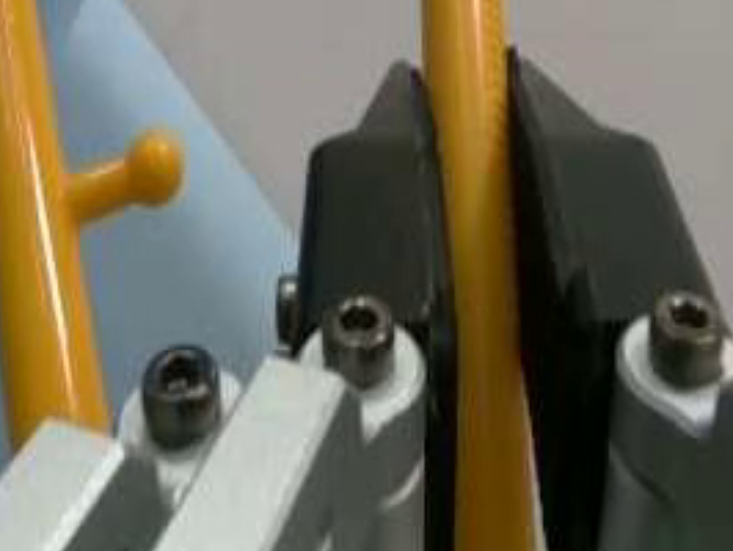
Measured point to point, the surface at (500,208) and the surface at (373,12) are 59.6 cm apart.
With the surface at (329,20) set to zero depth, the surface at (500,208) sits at -58.2 cm.
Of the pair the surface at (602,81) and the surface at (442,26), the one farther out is the surface at (602,81).
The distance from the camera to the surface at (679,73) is 65.7 cm.
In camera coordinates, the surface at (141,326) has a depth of 62.4 cm.
